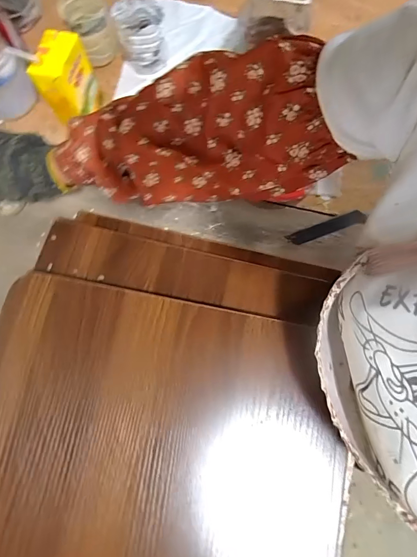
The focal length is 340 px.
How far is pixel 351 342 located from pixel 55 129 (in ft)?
1.48

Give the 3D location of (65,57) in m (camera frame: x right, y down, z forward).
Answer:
(-0.163, -0.251, 0.356)

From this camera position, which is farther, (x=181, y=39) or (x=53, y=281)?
(x=181, y=39)

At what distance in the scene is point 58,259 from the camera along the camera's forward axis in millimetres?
383

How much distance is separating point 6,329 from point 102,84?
1.167ft

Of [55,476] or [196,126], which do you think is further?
[55,476]

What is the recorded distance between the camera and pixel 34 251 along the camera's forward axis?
421mm

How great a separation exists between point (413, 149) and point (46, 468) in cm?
38.8

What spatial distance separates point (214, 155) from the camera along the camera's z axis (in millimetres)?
268

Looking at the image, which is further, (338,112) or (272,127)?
(272,127)

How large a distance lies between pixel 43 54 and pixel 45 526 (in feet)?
1.56

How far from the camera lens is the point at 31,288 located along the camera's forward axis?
0.36 metres

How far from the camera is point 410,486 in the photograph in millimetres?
233

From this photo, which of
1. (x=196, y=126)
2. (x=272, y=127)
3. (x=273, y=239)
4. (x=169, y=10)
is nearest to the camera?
(x=272, y=127)

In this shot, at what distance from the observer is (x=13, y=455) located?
32.9 centimetres

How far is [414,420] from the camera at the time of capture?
9.11 inches

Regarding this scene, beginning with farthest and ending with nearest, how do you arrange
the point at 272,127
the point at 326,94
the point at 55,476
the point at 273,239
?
the point at 273,239, the point at 55,476, the point at 272,127, the point at 326,94

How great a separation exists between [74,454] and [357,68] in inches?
14.94

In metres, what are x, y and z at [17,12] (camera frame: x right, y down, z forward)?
(-0.283, -0.393, 0.453)

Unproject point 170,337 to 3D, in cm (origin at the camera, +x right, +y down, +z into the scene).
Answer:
(-4.0, 5.9, 35.3)

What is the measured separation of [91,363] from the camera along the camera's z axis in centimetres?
34.5

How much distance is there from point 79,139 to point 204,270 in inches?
7.37

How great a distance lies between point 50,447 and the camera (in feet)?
1.08
